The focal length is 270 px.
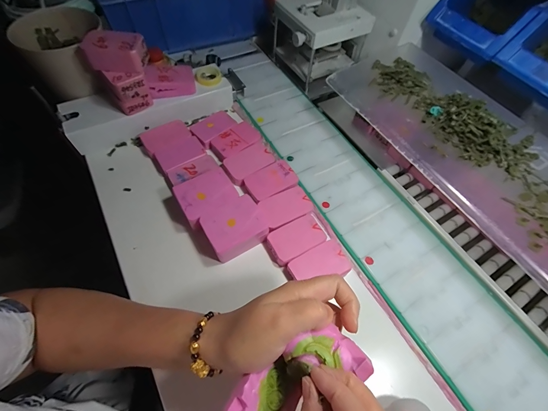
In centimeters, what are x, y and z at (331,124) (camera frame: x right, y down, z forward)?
(10.1, -14.2, 47.3)

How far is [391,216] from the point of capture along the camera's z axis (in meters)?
0.38

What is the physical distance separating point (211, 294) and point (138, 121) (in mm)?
287

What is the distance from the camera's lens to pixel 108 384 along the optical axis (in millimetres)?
358

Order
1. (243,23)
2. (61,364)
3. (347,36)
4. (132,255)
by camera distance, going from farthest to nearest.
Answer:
(243,23) > (347,36) > (132,255) > (61,364)

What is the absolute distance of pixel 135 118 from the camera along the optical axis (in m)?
0.41

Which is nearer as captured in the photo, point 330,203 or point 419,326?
point 419,326

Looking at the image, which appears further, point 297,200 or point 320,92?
point 320,92

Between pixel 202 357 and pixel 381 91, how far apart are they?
0.38m

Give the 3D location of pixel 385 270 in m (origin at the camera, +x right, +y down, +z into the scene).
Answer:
(0.141, 0.083, 0.342)

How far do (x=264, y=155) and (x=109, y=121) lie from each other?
0.23m

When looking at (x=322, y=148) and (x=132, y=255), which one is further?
(x=322, y=148)

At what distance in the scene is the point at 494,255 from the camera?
37.1cm

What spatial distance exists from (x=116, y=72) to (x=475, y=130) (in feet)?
1.51

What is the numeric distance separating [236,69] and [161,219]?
33.5 cm

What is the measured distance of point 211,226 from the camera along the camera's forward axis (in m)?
0.33

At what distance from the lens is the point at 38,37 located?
0.42 meters

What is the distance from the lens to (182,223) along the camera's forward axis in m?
0.36

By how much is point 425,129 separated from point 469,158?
0.197ft

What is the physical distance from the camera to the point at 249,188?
15.08 inches

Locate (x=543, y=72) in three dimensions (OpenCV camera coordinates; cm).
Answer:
(33.6, -16.5, 33.6)

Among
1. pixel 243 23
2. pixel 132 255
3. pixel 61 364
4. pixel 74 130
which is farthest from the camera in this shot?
pixel 243 23

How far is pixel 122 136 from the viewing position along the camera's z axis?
1.380 feet
